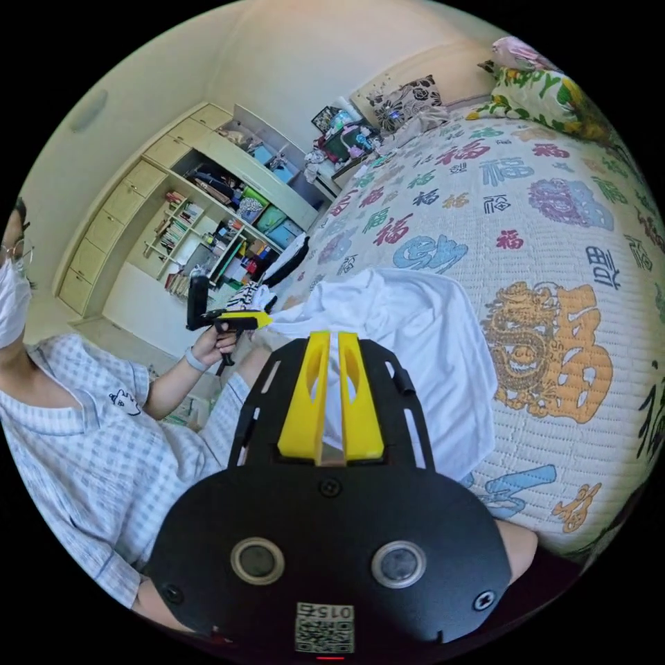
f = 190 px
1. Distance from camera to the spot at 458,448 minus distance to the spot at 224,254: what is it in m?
-2.62m.
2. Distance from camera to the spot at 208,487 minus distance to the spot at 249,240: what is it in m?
-3.04m.
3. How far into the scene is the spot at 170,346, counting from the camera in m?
2.94m.
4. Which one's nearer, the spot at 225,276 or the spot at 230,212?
The spot at 230,212.
